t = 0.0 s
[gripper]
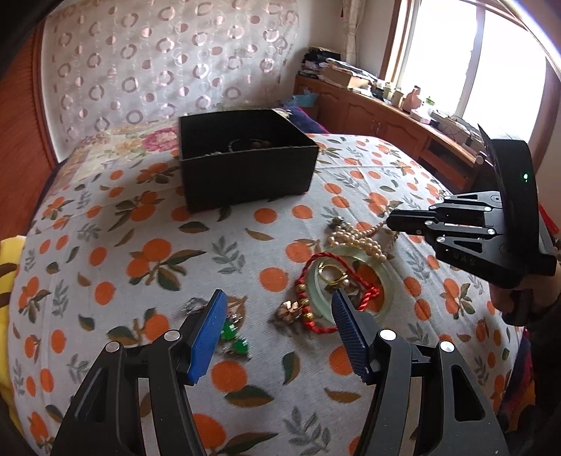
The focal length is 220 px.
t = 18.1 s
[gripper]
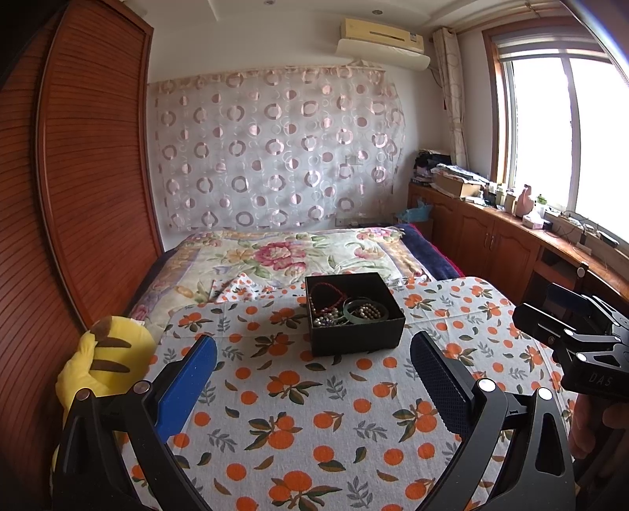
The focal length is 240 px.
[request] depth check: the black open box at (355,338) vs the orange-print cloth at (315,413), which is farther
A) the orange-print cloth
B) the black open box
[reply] B
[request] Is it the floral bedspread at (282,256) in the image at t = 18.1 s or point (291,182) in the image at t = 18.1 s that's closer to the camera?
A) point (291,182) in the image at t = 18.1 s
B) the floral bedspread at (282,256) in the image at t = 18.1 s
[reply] B
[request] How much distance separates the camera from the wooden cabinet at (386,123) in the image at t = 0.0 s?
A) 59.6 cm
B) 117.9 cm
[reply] B
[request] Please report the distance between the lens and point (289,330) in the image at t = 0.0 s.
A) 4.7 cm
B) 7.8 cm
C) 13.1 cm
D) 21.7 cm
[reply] C
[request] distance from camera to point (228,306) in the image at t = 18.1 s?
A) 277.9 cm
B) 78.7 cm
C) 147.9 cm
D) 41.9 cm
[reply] D
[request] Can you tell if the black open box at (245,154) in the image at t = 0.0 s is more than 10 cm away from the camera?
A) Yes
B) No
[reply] A
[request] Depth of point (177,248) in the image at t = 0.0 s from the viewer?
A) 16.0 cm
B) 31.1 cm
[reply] A
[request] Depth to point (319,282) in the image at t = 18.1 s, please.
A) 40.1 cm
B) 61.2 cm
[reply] A
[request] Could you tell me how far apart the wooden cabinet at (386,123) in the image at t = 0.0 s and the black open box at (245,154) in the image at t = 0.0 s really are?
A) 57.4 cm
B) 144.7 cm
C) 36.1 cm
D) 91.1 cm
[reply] B
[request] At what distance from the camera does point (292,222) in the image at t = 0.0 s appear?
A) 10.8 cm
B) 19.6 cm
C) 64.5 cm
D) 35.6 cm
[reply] B
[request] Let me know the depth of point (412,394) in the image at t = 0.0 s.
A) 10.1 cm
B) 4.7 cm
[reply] A
